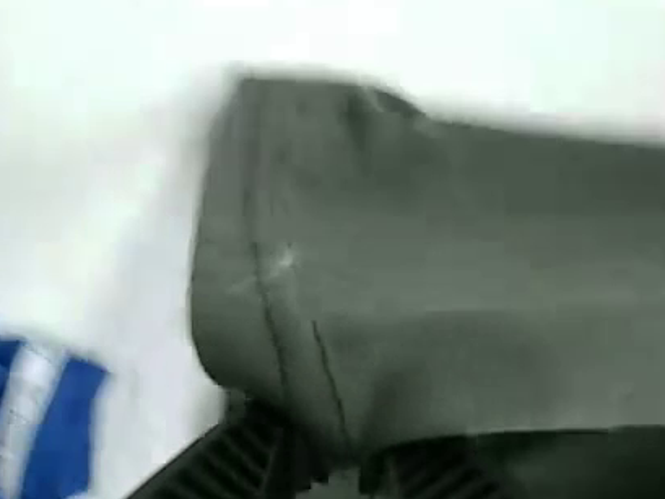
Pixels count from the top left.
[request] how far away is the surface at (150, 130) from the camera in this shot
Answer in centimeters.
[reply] About 26.6 cm
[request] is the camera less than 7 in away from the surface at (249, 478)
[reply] Yep
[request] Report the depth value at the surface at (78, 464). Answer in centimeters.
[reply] About 24.9 cm
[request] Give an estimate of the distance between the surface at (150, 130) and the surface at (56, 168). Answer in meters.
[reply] About 0.035 m
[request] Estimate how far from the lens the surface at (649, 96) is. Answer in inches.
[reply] About 10.2 in
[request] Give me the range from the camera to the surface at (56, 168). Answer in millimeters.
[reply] About 266 mm
